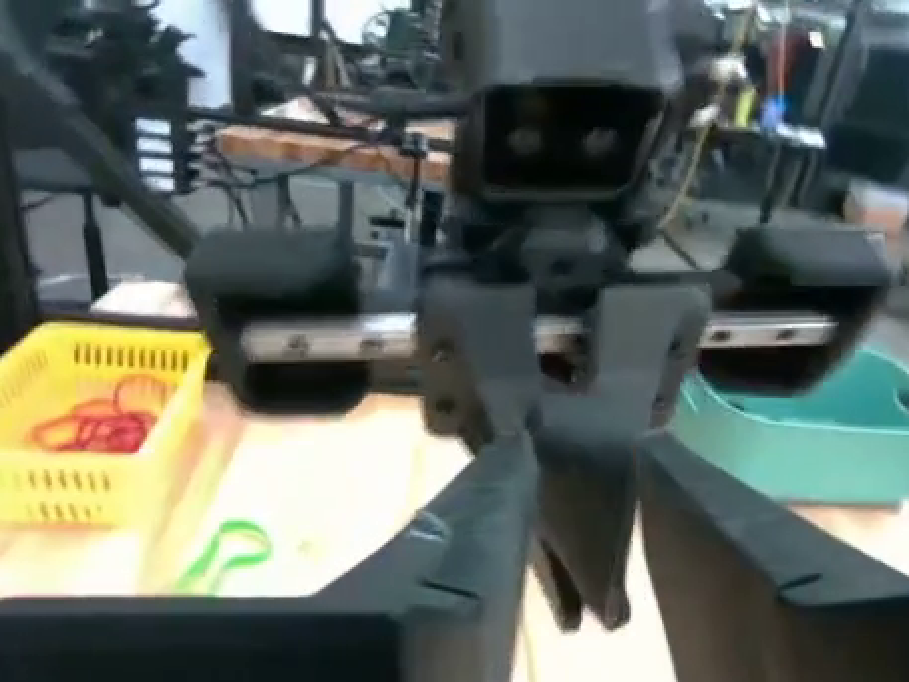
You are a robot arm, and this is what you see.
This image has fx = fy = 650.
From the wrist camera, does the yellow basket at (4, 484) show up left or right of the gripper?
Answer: left
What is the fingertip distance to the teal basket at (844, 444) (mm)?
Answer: about 400 mm
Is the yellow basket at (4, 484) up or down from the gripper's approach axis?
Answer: down
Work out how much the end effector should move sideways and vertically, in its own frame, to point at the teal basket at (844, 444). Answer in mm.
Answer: 205 mm right, 162 mm down
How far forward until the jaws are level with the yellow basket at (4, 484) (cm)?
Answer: about 19 cm
